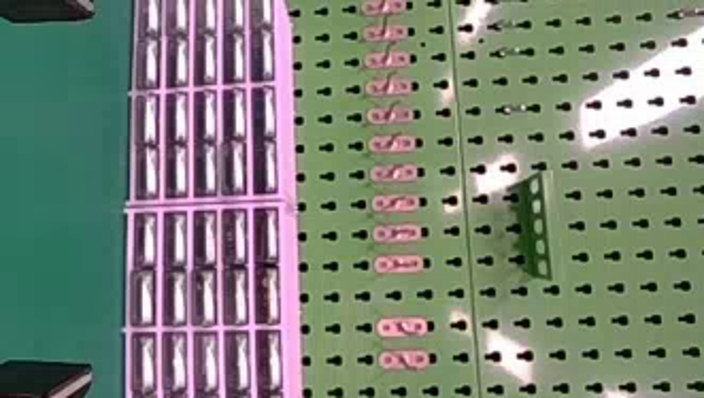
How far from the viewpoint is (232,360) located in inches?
23.35

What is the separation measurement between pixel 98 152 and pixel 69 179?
72 mm

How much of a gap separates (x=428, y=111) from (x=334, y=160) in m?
0.179

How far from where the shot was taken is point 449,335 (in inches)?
29.04

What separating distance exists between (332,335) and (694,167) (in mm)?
640

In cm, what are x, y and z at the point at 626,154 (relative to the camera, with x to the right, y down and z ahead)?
(44.4, -7.3, 77.7)

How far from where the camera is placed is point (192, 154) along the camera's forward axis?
2.036 feet

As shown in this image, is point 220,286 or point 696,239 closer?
point 220,286

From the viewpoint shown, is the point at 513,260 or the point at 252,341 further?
the point at 513,260

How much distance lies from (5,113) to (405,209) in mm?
558

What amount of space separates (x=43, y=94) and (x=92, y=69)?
0.107m

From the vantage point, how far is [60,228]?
0.470 metres

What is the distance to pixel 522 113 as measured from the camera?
2.577ft

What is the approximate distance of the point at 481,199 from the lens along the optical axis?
0.789 metres

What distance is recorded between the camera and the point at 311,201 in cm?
76.9

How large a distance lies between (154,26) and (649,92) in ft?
2.607

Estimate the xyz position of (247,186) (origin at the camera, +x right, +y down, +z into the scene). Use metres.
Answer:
(-0.142, -0.017, 0.613)

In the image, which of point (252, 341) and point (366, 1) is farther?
point (366, 1)

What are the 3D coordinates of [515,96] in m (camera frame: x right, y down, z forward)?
(0.273, -0.172, 0.789)

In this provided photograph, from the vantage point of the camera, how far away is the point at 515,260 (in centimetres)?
77.6

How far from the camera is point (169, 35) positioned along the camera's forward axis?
64.1 cm
